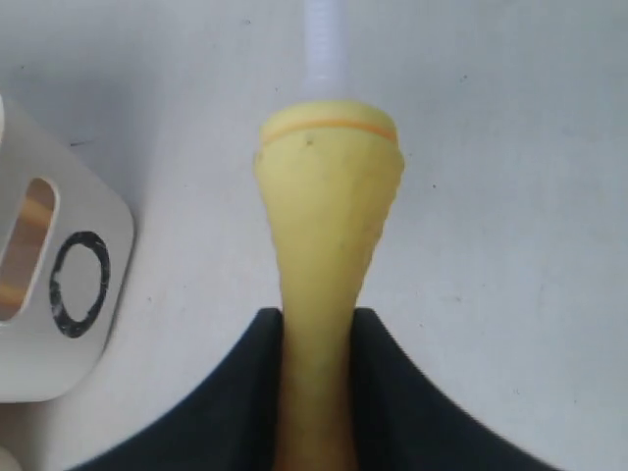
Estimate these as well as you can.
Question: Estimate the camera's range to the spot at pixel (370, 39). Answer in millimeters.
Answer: approximately 421 mm

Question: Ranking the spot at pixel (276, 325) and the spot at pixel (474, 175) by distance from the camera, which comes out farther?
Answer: the spot at pixel (474, 175)

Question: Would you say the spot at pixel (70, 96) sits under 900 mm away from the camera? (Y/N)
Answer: Y

